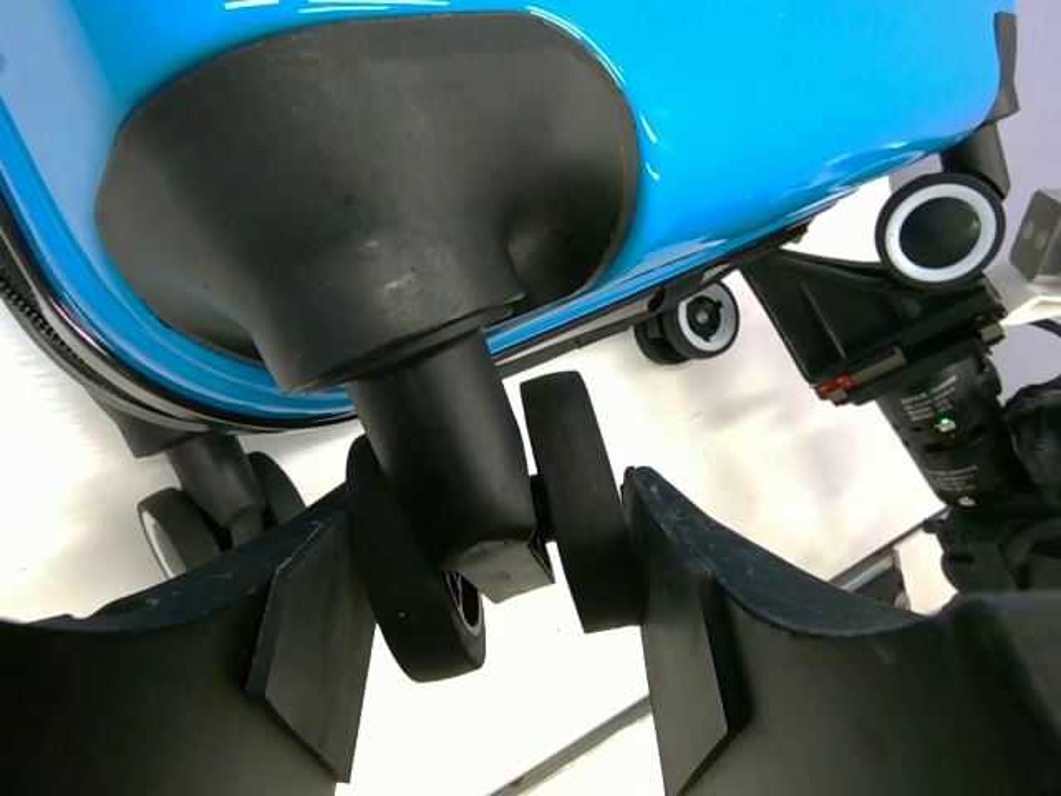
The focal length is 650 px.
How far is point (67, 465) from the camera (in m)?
0.264
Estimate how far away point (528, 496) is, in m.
0.107
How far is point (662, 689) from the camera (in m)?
0.107
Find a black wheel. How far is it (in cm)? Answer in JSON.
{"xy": [594, 539], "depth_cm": 11.2}
